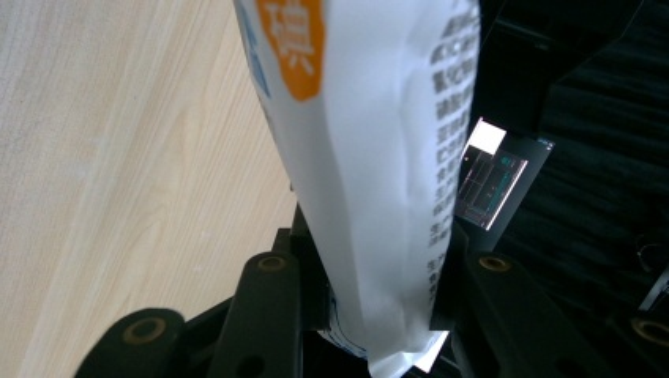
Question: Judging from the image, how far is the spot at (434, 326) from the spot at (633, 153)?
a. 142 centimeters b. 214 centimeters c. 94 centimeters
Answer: b

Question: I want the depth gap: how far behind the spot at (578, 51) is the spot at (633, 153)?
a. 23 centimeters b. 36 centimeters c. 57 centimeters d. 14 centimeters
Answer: b

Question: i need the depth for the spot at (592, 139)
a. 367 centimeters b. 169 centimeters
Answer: b

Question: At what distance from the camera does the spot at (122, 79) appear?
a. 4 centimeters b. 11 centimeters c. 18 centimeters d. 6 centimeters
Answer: c

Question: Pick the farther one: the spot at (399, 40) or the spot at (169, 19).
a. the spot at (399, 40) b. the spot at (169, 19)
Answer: b

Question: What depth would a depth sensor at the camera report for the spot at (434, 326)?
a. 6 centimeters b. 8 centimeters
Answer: b

